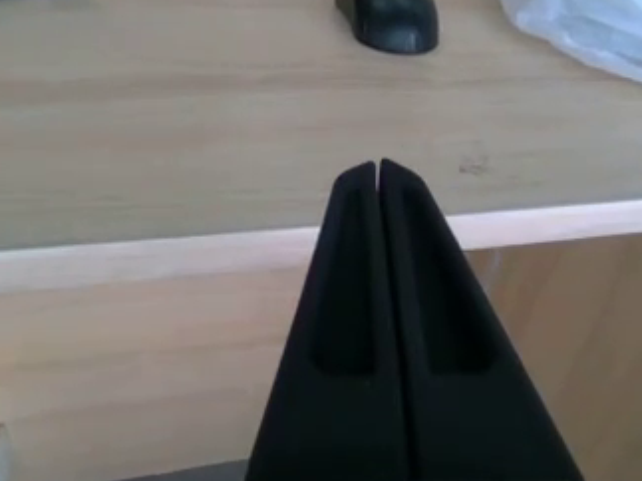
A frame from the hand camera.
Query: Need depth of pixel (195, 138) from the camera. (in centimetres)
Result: 28.4
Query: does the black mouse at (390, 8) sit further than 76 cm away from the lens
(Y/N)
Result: N
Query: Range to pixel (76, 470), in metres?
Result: 1.114
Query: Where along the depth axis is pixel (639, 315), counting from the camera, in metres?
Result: 0.642
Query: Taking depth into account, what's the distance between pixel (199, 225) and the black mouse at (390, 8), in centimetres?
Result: 20.5
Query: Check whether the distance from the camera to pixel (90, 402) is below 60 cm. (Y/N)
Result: N
